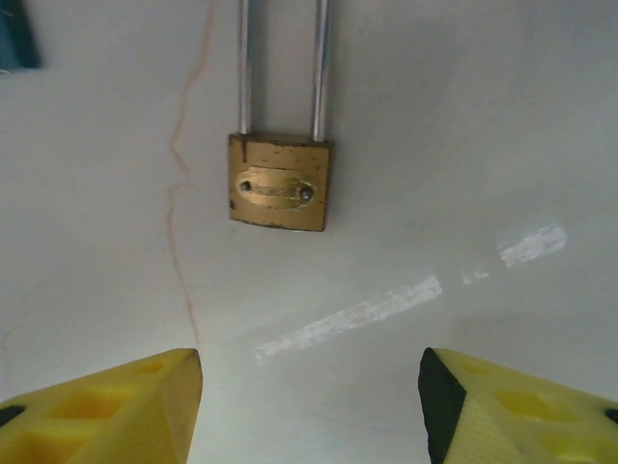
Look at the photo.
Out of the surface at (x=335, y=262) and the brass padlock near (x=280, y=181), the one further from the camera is the surface at (x=335, y=262).
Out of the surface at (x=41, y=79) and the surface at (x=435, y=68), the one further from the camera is the surface at (x=41, y=79).
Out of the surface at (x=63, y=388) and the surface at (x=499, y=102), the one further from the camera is the surface at (x=499, y=102).
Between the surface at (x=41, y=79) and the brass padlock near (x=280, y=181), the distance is 9 cm.
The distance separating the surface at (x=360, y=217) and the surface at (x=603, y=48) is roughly 7 cm.
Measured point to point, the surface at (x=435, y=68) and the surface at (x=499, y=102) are 2 cm apart.
